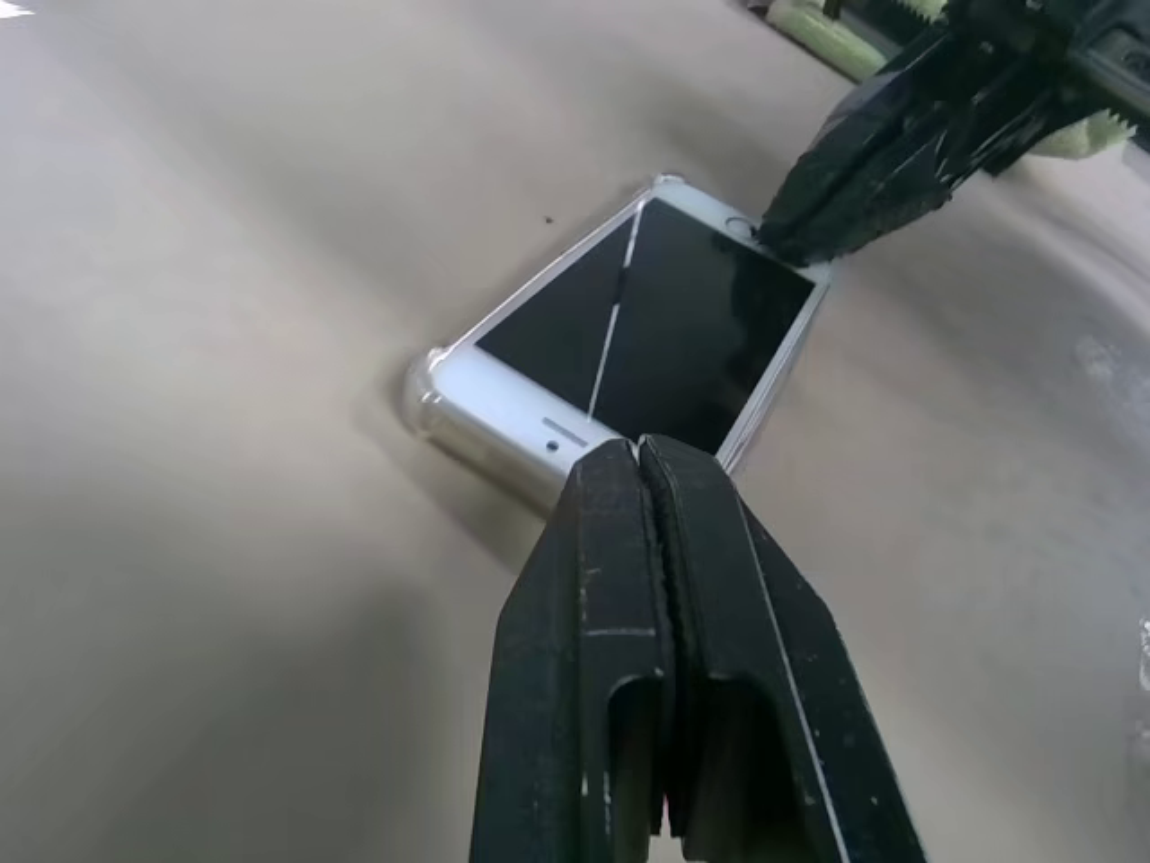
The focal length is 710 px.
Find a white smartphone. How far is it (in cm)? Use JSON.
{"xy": [545, 378], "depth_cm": 12.9}
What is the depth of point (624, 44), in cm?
24.8
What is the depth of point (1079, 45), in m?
0.155
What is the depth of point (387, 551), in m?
0.106
